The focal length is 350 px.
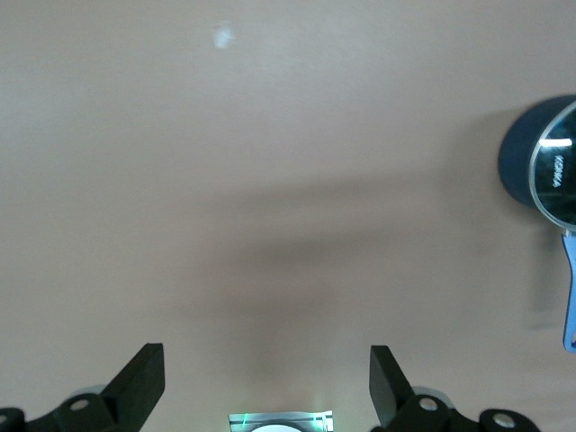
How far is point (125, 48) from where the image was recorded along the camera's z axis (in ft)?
1.54

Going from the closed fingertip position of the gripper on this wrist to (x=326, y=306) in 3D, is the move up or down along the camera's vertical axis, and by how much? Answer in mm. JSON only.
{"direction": "down", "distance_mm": 82}

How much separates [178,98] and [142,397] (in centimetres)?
44.3

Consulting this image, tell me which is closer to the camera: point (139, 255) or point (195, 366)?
point (139, 255)

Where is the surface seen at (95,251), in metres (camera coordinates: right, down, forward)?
(-0.319, 0.052, 0.567)

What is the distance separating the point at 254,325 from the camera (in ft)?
1.96

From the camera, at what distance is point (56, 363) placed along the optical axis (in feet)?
2.09

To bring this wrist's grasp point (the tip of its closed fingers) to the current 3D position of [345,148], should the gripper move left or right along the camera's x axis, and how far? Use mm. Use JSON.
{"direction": "right", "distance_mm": 89}

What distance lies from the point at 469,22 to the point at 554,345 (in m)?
0.53

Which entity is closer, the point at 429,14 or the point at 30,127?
the point at 429,14

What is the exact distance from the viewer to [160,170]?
52.5 cm

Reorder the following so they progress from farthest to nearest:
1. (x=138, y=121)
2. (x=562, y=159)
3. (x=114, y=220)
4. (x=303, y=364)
(x=303, y=364) → (x=114, y=220) → (x=138, y=121) → (x=562, y=159)

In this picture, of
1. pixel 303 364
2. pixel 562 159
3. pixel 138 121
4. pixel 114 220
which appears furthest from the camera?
pixel 303 364

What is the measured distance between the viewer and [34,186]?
53.7 cm

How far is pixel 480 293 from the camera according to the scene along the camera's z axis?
56.4 centimetres

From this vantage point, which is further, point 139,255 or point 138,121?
point 139,255

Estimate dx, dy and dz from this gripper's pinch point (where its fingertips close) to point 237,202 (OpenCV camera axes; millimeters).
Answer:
(-72, -88, 370)

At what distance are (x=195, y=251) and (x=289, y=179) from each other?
0.632 feet

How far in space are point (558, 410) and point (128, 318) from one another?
30.90 inches

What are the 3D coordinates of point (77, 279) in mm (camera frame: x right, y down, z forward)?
(-359, 101, 584)

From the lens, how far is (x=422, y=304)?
1.874 ft

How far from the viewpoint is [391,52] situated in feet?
1.50

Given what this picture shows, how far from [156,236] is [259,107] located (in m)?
0.26

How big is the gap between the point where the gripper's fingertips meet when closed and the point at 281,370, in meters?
0.50

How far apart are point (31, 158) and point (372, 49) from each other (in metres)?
0.52

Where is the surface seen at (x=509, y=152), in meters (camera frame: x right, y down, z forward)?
(0.295, -0.091, 0.466)

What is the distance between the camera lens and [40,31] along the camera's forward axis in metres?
0.46
